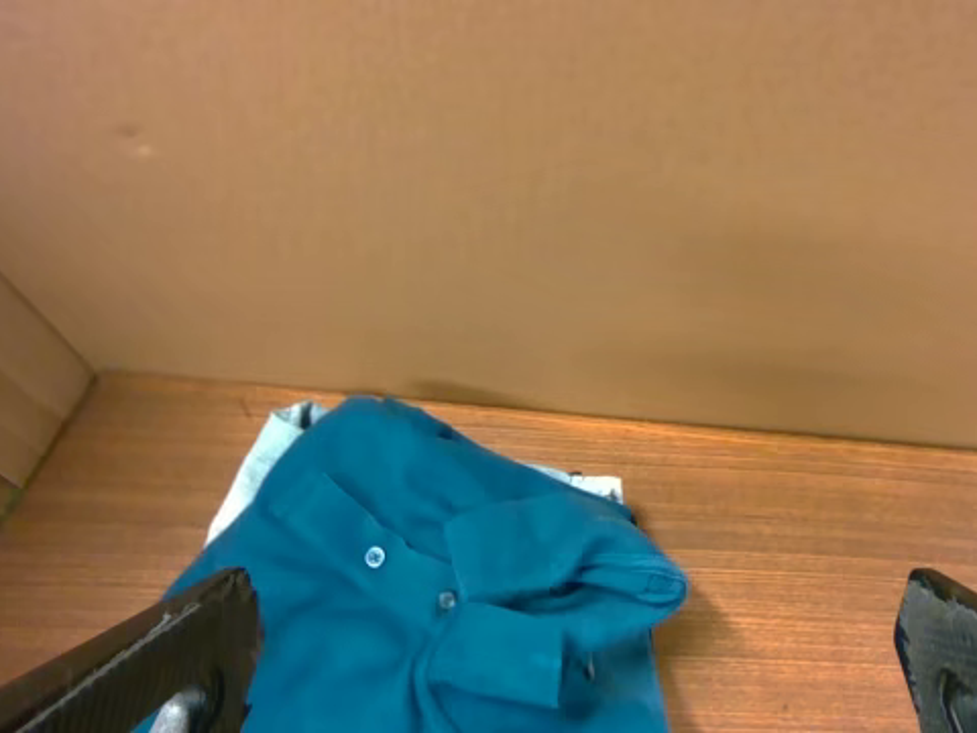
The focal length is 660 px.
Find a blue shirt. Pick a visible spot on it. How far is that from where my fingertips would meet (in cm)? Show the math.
Where the fingertips would meet: at (575, 601), depth ≈ 9.5 cm
Blue shirt: at (467, 587), depth ≈ 34.4 cm
Forward = object depth − fingertip depth = 34.4 − 9.5 = 24.9 cm
Right of the fingertips ≈ -5.9 cm
Down from the fingertips ≈ 8.1 cm
Straight-line distance = √(forward² + right² + down²) = √(24.9² + (-5.9)² + 8.1²) = 26.8 cm
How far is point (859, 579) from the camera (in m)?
0.47
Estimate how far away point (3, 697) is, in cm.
6.0
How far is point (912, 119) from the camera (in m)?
0.30
